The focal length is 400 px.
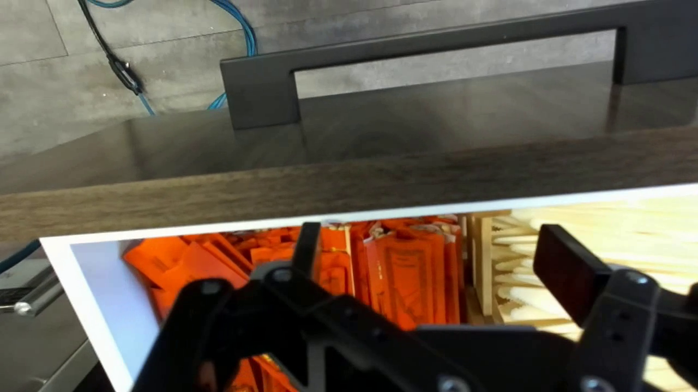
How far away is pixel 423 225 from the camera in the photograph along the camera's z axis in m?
0.23

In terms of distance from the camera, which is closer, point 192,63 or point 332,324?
point 332,324

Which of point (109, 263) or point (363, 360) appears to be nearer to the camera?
point (363, 360)

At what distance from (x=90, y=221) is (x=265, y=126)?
92 mm

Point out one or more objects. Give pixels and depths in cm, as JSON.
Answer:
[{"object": "wooden divider", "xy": [482, 261], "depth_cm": 21.0}]

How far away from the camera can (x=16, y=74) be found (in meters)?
1.00

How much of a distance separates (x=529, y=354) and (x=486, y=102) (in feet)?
0.45

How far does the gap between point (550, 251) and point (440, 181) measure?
5.1 centimetres

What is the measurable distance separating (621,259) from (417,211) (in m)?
0.16

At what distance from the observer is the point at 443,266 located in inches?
8.89

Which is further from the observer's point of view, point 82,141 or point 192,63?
point 192,63

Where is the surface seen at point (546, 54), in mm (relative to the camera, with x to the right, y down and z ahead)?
(430, -318, 885)

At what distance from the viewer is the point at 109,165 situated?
173 mm

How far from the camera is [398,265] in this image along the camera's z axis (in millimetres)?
228

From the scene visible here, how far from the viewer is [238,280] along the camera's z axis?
222 mm

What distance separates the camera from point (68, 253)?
7.24 inches

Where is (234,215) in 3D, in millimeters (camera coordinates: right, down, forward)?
(-44, 7, 148)

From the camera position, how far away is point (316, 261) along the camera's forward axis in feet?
0.45
